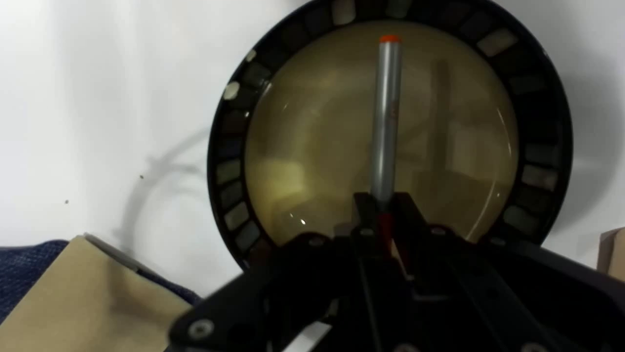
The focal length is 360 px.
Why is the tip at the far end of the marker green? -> The tip at the far end isn't green; it's orange-red.
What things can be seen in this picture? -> A bowl, a marker, a black gripper, dark blue fabric and tan items on a white surface
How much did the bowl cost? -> Can't tell from the photo
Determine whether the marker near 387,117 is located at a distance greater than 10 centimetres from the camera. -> yep
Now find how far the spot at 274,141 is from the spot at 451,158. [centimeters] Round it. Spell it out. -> twelve centimetres
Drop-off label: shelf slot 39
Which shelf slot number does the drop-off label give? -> Slot 39
